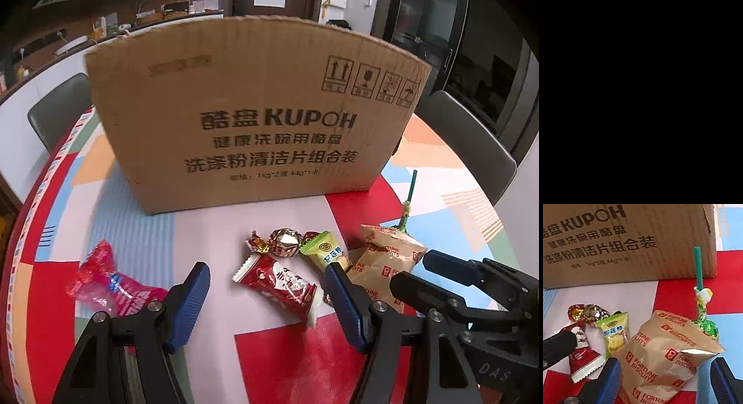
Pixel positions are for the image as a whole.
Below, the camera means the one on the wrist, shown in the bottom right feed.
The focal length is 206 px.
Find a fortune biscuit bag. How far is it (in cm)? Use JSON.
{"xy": [663, 367], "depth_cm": 12.3}
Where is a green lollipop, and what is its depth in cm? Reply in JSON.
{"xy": [704, 322], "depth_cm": 14.4}
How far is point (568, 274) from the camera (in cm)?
22.0
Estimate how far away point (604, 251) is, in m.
0.181
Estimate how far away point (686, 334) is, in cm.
13.6
